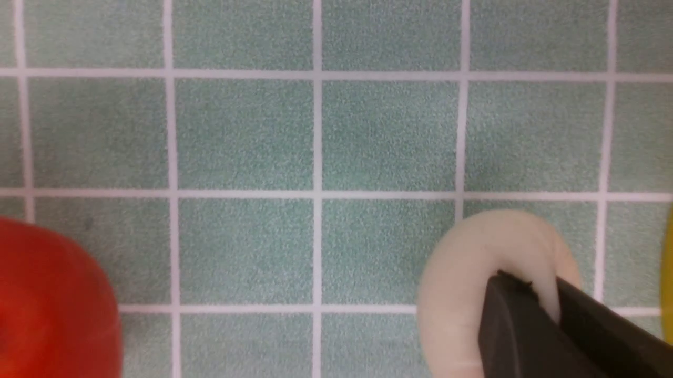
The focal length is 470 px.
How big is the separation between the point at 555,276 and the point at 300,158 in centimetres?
8.9

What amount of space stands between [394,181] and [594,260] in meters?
0.075

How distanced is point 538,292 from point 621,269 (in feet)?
0.272

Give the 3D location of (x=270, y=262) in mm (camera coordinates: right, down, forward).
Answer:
(-24, 23, 165)

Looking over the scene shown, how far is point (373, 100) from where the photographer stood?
161 mm

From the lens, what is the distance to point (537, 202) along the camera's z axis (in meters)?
0.165

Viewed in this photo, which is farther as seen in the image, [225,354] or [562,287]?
[225,354]

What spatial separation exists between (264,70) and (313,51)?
18 mm

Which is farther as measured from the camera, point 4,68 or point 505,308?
point 4,68

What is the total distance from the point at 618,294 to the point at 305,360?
11.2 centimetres

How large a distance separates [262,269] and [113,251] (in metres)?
0.051

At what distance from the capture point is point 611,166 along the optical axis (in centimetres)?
16.4

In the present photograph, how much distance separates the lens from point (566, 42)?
161mm

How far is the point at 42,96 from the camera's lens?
15.9 centimetres

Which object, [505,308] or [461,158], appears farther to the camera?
[461,158]

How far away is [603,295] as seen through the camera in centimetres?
16.7

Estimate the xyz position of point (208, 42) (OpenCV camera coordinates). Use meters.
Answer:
(-0.044, -0.051, 0.158)

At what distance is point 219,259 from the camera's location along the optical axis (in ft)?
0.540

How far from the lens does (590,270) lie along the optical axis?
0.166 metres

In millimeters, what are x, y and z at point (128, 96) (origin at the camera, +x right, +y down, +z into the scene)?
(-71, -33, 159)

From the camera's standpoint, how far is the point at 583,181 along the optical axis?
16.5cm
